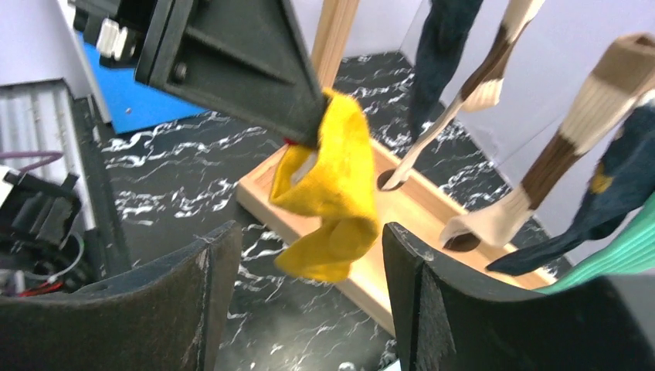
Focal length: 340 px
forward distance from the fingertips along the tool axis to the mustard yellow sock near (330,195) - 0.013 metres
the beige sock near (619,81) side relative to gripper (left/right) - Right
forward reach from the gripper tips to the beige sock near (619,81) - 0.112 metres
